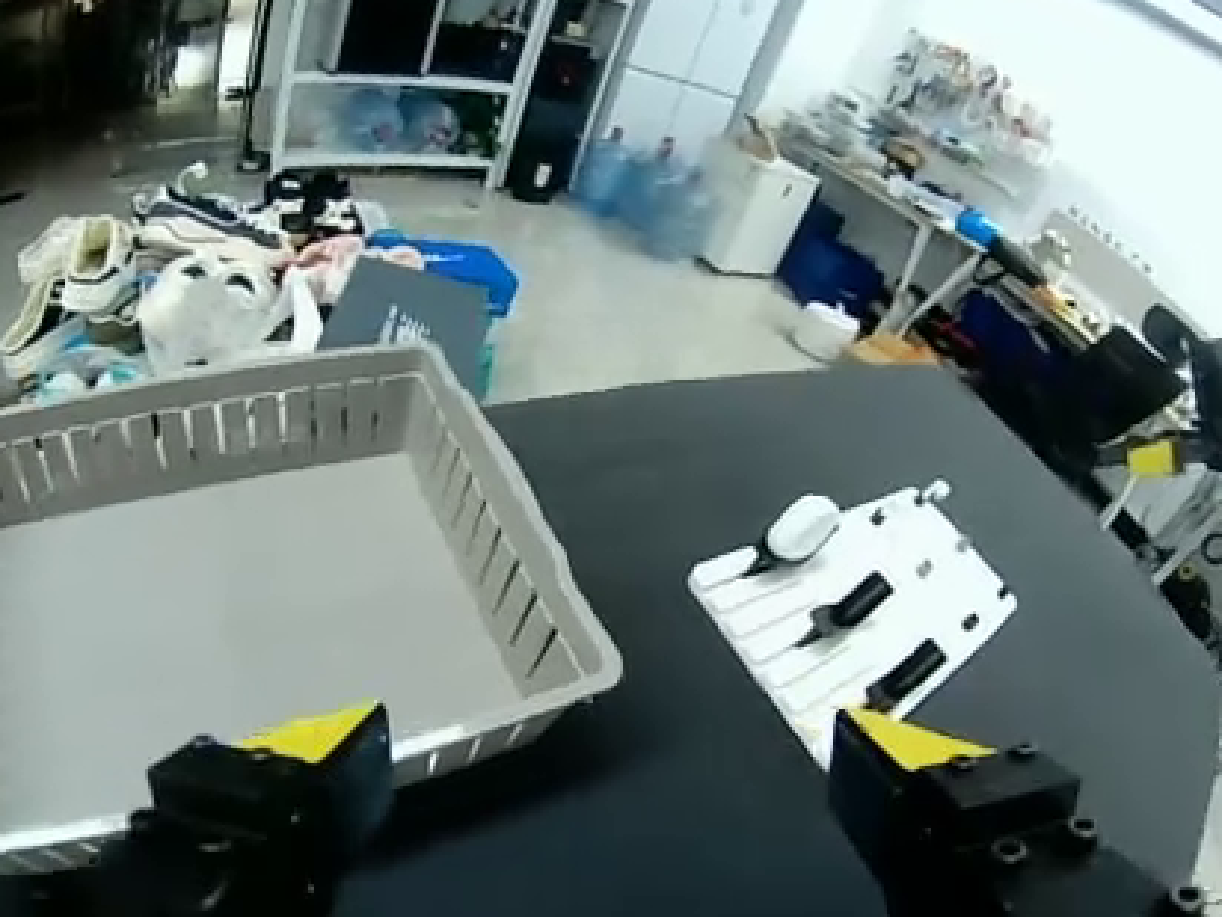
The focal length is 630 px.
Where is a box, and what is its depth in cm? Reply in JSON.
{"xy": [517, 597], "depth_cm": 30.3}
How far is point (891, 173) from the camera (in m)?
2.837
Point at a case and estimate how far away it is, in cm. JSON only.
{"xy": [802, 526], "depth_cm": 38.8}
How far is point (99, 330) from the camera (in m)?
0.625
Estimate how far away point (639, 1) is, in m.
2.523
